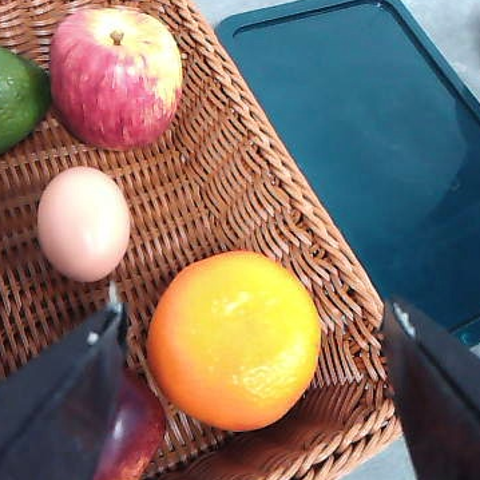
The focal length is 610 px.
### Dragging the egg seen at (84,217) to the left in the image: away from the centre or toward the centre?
away from the centre

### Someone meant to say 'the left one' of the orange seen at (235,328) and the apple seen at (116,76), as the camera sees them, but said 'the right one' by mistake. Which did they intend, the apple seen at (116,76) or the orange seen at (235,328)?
the apple

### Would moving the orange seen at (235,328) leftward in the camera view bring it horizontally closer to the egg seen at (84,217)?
yes

